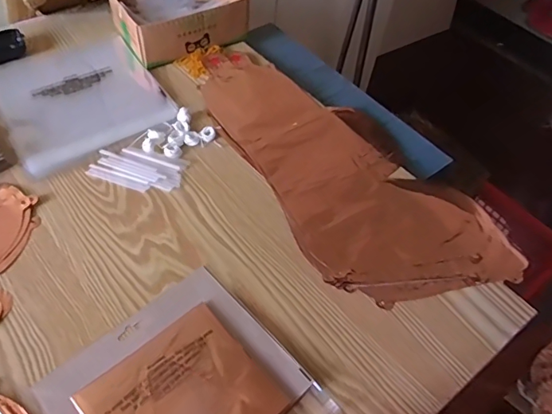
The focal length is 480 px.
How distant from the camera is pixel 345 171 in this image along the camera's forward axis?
0.608 m

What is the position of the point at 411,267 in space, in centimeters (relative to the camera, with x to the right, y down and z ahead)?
(14.7, 6.5, 53.6)

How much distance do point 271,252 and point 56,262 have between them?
231mm

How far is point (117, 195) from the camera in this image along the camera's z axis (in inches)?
21.93

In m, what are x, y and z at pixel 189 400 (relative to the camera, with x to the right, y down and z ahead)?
(-0.075, 0.168, 0.415)

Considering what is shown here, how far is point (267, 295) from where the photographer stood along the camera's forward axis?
1.645 ft

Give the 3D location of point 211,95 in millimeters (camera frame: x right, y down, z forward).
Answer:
(-93, -160, 671)

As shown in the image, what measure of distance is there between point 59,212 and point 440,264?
43.4cm

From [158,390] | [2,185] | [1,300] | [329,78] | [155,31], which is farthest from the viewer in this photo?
[329,78]

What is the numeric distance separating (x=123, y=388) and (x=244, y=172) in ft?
0.951

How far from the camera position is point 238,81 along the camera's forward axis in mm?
698

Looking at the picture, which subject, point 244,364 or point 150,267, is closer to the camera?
point 244,364

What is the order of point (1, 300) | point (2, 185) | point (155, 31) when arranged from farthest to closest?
point (155, 31), point (2, 185), point (1, 300)

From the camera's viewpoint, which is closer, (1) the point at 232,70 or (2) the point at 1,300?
(2) the point at 1,300

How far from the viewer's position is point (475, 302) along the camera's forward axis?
52.3 cm

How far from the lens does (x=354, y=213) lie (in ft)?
1.883

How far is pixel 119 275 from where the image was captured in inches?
19.50

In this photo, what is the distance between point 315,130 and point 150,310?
0.330 m

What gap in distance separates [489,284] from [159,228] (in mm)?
368

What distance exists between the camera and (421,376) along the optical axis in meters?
0.467

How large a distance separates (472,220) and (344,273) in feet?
0.627

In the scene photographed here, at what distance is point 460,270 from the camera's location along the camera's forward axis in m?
0.542
